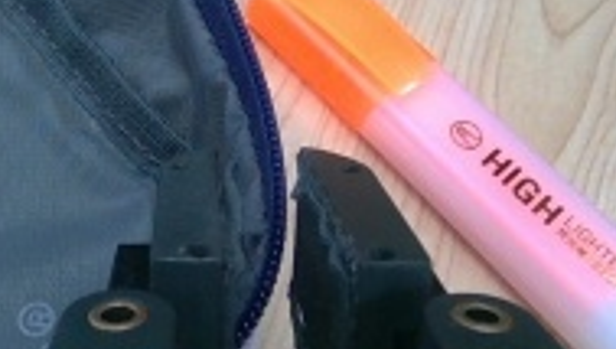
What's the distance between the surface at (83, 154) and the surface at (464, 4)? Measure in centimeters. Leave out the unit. 11.3
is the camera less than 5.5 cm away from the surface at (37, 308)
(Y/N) N
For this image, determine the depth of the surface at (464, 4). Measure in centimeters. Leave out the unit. 19.5
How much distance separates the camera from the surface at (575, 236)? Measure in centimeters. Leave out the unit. 15.1
